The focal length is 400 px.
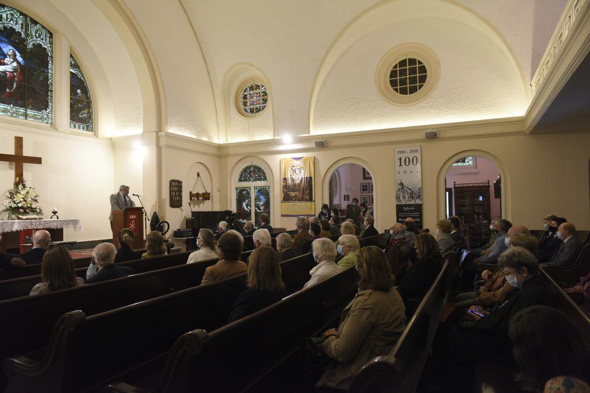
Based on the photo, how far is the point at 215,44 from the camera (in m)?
13.7

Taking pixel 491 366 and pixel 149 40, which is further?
pixel 149 40

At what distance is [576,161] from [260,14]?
1000cm

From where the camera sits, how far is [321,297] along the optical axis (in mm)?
3285

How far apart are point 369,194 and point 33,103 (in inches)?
589

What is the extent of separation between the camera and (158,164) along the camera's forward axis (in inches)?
494

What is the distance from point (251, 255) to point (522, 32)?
35.3 feet

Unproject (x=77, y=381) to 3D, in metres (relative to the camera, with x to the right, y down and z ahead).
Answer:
(-1.23, 1.04, 2.24)

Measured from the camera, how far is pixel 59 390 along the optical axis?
2.19 meters

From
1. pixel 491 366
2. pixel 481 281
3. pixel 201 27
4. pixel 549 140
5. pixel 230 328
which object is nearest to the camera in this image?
pixel 230 328

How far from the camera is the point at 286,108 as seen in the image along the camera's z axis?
13938 mm

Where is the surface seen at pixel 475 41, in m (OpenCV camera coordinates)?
(5.23, -4.50, 11.52)

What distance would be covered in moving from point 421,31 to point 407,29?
1.43 feet

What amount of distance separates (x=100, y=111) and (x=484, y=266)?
41.1 ft

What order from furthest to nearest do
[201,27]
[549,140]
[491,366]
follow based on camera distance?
[201,27] → [549,140] → [491,366]

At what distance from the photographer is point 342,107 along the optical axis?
13.4 meters

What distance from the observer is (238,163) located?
1499cm

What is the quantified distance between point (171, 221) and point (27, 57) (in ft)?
20.6

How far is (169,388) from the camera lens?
1.84m

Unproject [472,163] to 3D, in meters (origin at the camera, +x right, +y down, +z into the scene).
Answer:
(7.85, -1.45, 17.53)

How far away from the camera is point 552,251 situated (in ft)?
21.9

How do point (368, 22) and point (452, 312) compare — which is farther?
point (368, 22)

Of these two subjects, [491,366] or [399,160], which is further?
[399,160]
